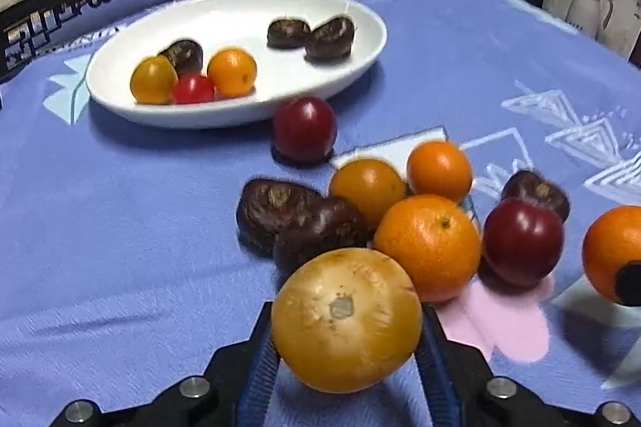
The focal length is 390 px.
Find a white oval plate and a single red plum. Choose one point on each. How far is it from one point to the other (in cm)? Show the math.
White oval plate: at (352, 77), depth: about 25.4 cm
Single red plum: at (304, 128), depth: about 21.5 cm
Difference across the image: about 5.3 cm
Depth difference = 25.4 - 21.5 = 3.9 cm
Total distance = sqrt(difference across the image^2 + depth difference^2) = sqrt(5.3^2 + 3.9^2) = 6.6 cm
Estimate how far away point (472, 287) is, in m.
0.178
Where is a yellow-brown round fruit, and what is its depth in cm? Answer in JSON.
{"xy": [346, 319], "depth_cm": 10.0}
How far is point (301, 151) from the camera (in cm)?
22.1
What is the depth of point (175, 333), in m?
0.154
